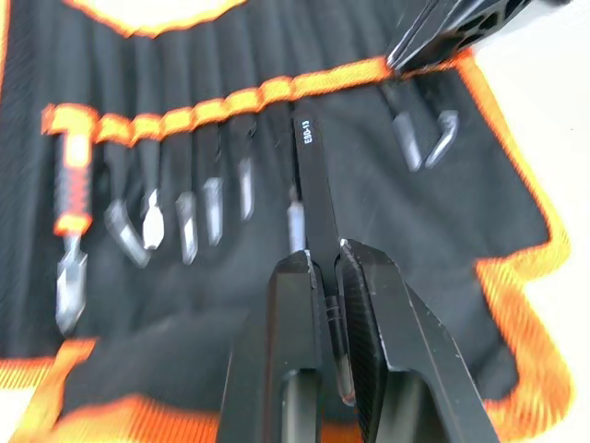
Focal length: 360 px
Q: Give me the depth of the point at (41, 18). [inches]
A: 6.2 in
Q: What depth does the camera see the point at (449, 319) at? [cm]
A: 10.6 cm
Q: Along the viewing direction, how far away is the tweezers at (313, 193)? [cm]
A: 12.1 cm
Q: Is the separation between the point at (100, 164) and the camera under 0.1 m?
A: no
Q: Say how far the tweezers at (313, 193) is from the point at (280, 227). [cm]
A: 2.0 cm
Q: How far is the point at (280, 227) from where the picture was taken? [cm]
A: 13.3 cm
